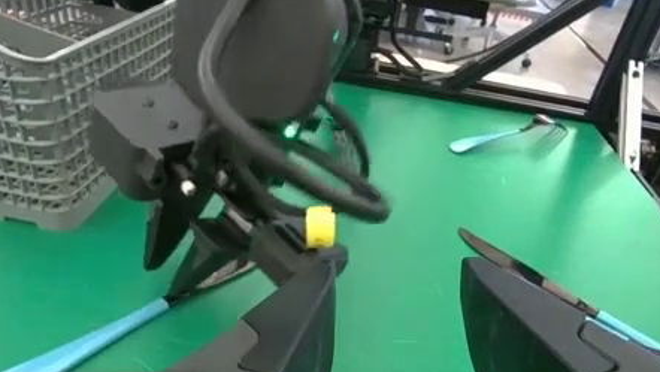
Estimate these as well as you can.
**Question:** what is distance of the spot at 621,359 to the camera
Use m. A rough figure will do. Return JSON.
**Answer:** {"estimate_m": 0.06}

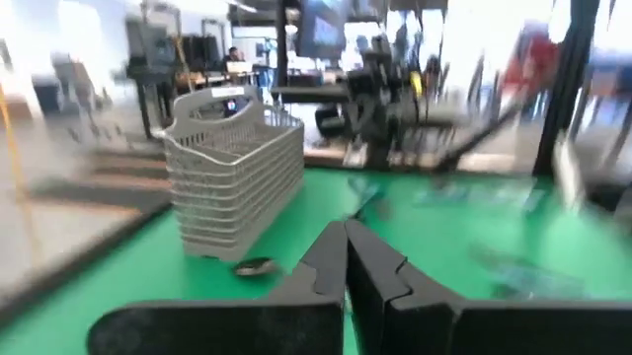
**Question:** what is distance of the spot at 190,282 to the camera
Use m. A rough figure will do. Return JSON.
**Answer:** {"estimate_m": 0.38}

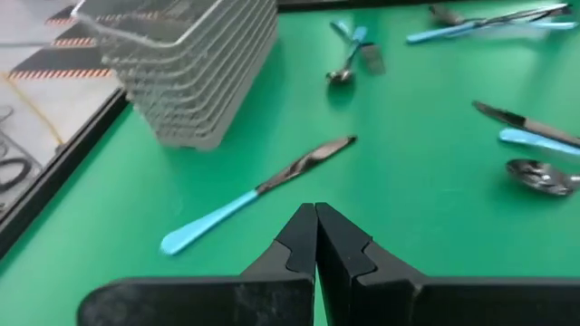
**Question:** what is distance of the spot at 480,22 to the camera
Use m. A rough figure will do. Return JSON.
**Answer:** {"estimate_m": 0.45}

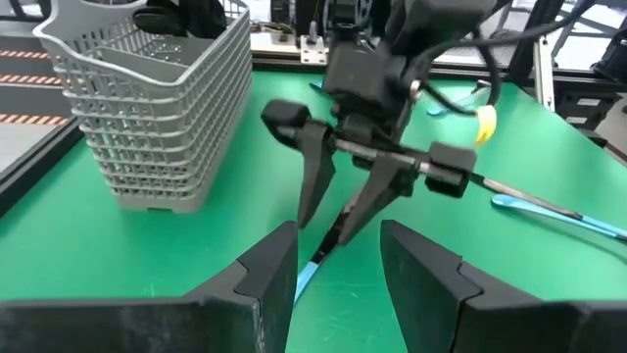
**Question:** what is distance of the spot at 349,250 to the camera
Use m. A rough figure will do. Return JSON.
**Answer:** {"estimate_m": 0.29}

